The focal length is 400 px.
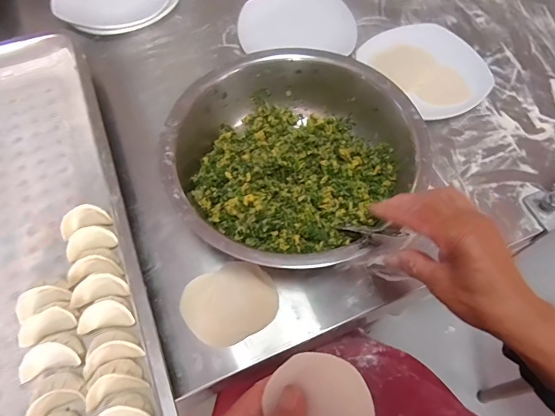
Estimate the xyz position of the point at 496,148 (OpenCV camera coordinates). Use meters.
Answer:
(0.297, -0.081, 0.521)

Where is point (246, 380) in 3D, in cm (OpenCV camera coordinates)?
(-3.6, 20.3, 47.0)

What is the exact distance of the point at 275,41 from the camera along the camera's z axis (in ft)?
2.005

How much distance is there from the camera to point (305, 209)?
1.370 feet

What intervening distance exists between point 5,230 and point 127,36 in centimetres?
35.6

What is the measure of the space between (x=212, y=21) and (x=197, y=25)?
0.026m

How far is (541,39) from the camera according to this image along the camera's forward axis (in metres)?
0.637

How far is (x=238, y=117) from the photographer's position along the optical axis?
1.727 feet

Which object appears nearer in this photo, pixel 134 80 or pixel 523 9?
pixel 134 80

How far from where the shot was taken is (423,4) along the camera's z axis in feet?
2.244

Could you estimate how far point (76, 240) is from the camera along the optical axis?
44.3 centimetres

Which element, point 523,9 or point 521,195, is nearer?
point 521,195

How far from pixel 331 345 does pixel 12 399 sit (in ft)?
1.089

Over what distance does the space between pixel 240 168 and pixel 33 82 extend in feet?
1.218

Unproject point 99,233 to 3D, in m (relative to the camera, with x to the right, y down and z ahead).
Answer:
(-0.194, 0.028, 0.446)

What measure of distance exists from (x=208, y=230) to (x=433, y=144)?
0.331 m

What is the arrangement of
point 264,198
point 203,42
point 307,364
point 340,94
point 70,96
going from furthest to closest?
point 203,42 > point 70,96 > point 340,94 > point 264,198 > point 307,364

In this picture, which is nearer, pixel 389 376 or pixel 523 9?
pixel 389 376

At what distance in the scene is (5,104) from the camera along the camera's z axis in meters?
0.573

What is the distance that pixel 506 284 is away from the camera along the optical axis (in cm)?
28.1

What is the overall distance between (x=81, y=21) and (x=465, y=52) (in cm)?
60.1

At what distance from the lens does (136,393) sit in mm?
375

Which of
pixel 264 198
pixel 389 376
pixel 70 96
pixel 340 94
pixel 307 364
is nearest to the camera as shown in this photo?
pixel 307 364
